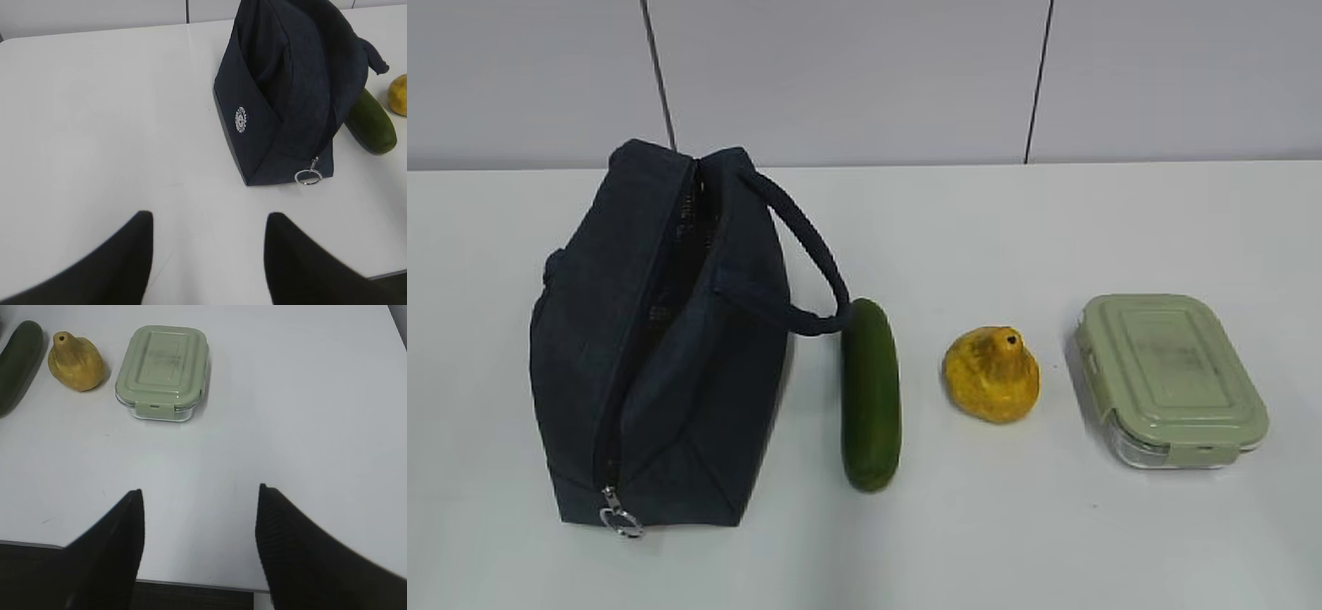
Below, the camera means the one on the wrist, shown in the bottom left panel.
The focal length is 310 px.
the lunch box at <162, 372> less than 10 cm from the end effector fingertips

no

